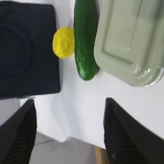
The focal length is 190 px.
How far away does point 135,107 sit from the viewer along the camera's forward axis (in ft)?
0.912

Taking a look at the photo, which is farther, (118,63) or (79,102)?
(79,102)

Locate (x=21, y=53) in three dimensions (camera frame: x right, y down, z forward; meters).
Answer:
(-0.133, -0.063, 0.403)

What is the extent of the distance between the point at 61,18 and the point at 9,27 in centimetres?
12.4

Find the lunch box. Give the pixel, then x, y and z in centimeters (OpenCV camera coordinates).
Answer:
(137,33), at (5.6, -4.9, 19.0)

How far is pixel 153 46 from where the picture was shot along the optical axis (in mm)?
176

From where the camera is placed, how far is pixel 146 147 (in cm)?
7.1

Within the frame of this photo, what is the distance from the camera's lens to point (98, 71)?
321mm

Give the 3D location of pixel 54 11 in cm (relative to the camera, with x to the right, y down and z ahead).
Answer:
(-7.1, -18.1, 46.8)

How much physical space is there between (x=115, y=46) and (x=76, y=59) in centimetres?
12.0

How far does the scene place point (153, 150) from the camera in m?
0.070

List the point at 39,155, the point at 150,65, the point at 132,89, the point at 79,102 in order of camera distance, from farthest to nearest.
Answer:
1. the point at 39,155
2. the point at 79,102
3. the point at 132,89
4. the point at 150,65

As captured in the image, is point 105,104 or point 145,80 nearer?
point 105,104

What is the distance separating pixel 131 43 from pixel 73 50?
0.662ft

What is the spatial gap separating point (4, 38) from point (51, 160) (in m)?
0.948

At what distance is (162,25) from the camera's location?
168 mm

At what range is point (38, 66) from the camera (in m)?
0.422

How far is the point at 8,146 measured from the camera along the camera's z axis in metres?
0.069
